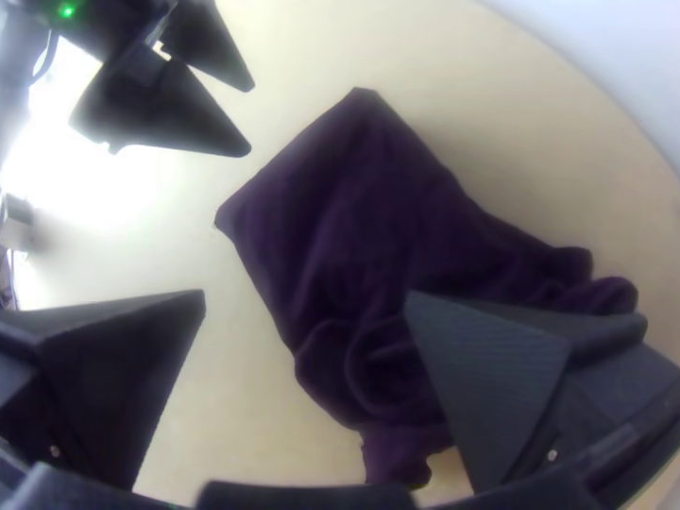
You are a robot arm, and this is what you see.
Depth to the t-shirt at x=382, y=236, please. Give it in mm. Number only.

187

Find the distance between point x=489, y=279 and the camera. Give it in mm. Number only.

183

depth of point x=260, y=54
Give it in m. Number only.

0.309

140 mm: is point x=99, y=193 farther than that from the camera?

yes

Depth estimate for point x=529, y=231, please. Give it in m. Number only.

0.238

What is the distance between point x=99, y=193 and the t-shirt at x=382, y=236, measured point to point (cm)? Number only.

34.7

